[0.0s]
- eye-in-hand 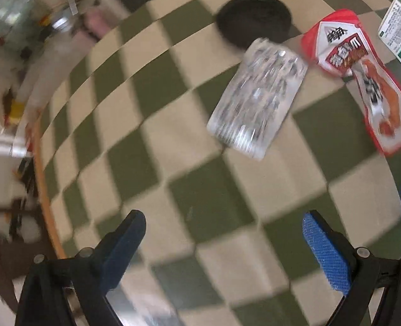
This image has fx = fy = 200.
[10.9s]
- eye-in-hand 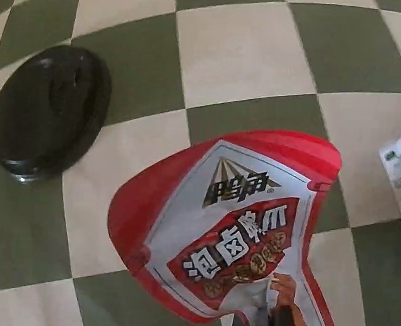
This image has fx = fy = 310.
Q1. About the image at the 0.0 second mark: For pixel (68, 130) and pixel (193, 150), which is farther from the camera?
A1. Pixel (68, 130).

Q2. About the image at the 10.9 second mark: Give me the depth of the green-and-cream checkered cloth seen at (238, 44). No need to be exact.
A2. Roughly 0.21 meters.

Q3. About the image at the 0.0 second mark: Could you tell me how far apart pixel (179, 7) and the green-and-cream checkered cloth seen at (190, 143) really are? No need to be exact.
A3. Roughly 0.28 meters.

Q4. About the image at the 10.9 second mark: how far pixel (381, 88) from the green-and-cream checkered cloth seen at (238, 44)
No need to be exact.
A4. Roughly 0.11 meters.

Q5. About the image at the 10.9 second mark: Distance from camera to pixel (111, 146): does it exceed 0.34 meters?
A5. No.

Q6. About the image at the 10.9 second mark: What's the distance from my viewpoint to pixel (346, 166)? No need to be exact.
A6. Roughly 0.18 meters.

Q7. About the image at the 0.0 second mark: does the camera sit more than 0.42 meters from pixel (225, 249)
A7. No.

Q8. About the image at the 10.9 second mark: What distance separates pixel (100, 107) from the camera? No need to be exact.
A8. Roughly 0.20 meters.

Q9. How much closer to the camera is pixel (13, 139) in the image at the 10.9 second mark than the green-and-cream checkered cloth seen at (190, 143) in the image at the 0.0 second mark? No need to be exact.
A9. 0.06 meters.

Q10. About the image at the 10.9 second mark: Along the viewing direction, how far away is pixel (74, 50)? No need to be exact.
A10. Roughly 0.21 meters.

